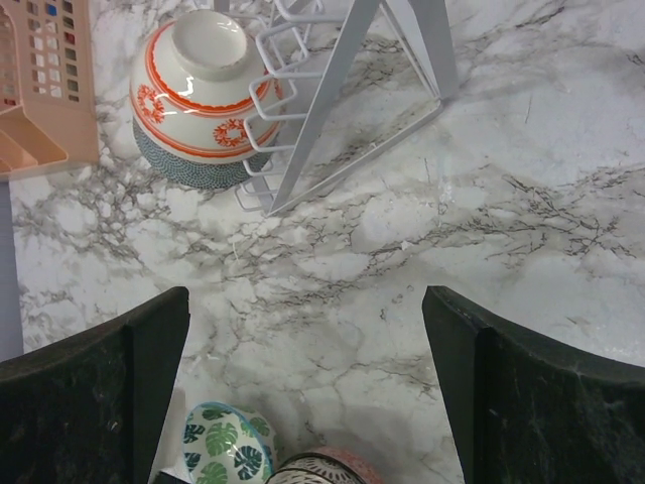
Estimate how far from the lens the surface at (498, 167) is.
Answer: Around 11.7 inches
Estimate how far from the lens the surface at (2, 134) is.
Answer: Around 21.3 inches
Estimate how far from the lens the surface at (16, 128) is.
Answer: Around 20.3 inches
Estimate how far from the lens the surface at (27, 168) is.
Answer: Around 22.9 inches
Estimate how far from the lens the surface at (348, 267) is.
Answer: Around 14.4 inches
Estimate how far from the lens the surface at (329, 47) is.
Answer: Around 14.1 inches
